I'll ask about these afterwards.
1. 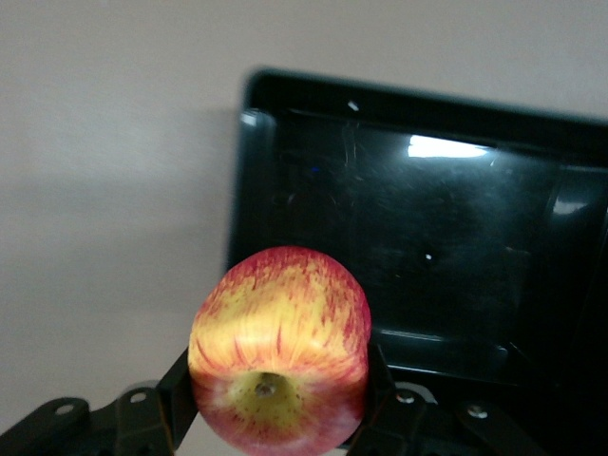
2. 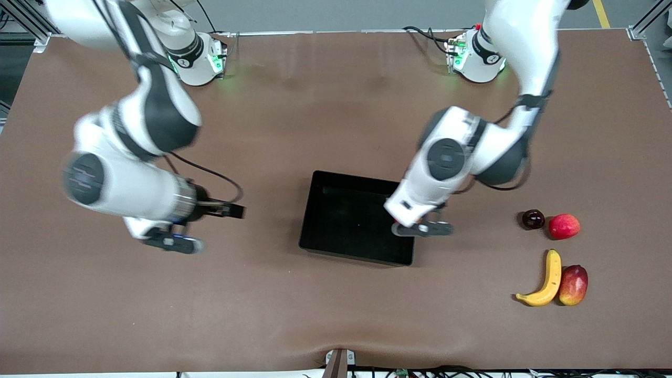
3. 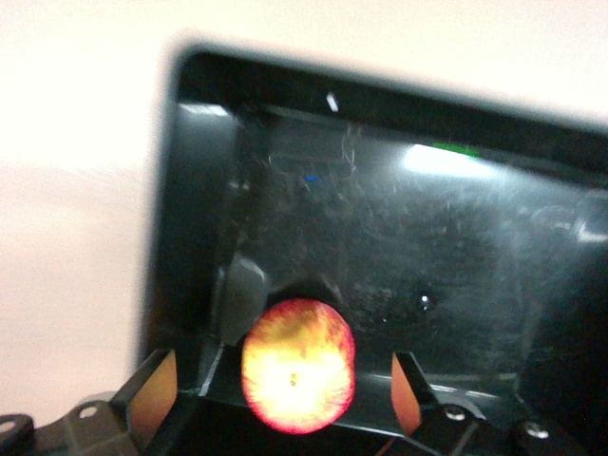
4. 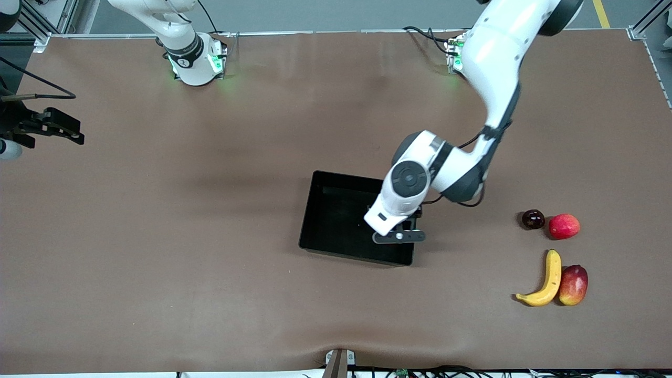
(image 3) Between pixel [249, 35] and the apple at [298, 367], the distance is 205mm.
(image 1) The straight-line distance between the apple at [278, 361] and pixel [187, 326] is 265mm.
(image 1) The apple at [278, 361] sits 111mm from the camera.
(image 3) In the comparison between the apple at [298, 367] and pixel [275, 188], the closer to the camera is the apple at [298, 367].
